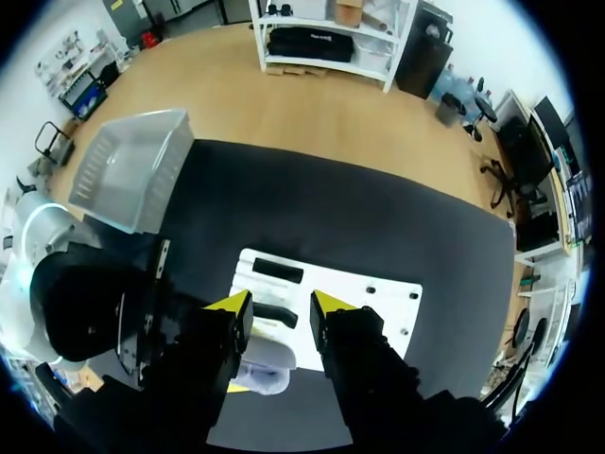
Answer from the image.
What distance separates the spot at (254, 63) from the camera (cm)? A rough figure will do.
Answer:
roughly 154 centimeters
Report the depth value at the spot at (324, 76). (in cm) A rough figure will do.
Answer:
roughly 144 centimeters
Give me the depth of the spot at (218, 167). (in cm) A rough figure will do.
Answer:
roughly 34 centimeters
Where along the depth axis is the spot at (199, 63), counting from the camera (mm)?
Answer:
roughly 1628 millimeters
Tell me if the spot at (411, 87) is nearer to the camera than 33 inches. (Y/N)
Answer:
N
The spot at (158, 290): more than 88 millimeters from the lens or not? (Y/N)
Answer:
Y
